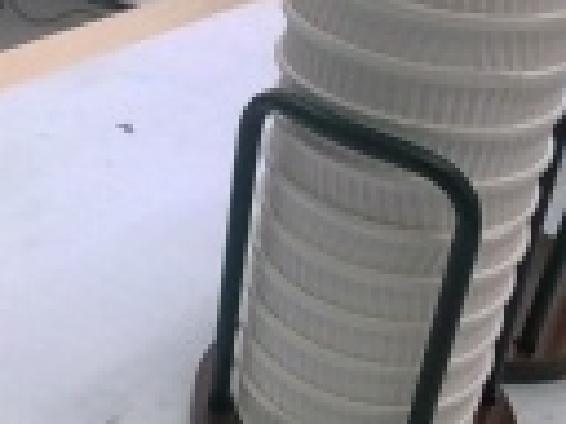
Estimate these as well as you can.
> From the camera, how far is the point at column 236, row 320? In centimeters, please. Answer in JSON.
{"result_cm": 29.5}
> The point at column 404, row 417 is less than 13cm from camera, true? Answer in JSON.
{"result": false}
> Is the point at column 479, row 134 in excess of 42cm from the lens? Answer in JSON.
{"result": false}
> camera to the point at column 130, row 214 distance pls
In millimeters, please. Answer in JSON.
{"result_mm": 428}
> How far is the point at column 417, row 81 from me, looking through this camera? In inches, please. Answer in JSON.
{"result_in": 8.9}
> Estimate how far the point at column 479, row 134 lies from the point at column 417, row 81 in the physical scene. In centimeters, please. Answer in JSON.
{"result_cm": 2.1}
